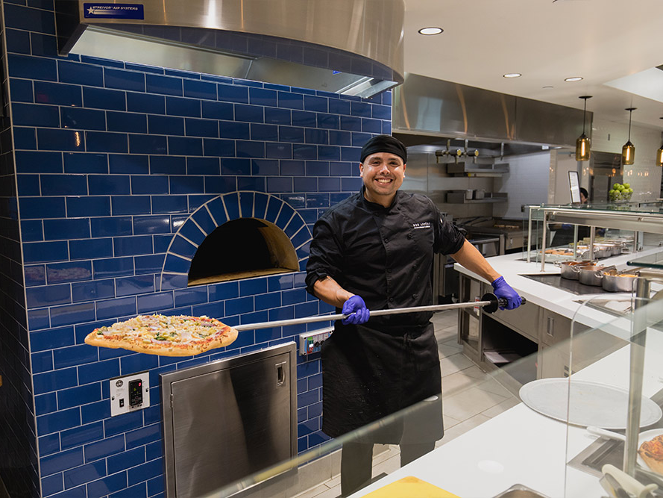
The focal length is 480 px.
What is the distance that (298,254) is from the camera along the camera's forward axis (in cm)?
280

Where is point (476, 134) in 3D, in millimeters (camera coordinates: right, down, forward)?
(1487, -1168, 4936)

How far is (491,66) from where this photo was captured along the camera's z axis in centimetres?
396

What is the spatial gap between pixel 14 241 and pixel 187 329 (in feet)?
2.94

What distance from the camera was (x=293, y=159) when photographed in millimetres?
2731

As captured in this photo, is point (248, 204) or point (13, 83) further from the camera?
point (248, 204)

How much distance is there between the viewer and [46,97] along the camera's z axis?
1971 mm

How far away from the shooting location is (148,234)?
2.28 m

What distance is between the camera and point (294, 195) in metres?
2.76

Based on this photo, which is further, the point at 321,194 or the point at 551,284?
the point at 551,284

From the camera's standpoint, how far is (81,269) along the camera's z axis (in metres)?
2.11

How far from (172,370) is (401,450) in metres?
1.23

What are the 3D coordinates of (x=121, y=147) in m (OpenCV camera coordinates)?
(-0.96, -0.46, 2.17)

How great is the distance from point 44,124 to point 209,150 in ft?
2.39

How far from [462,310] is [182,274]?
3185 millimetres

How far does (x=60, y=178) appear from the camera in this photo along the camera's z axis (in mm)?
2028

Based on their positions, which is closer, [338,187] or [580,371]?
[580,371]

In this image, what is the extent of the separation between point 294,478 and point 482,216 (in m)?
5.78

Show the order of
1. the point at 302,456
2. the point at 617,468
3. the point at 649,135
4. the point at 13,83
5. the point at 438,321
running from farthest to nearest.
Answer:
the point at 649,135 > the point at 438,321 > the point at 302,456 > the point at 13,83 > the point at 617,468

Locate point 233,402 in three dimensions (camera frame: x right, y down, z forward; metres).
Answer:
(-0.53, 0.83, 2.59)

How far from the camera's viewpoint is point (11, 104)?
1.89 meters

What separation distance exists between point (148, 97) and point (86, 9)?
2.47ft

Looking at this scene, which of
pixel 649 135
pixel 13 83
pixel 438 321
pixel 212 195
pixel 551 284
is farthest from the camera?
pixel 649 135
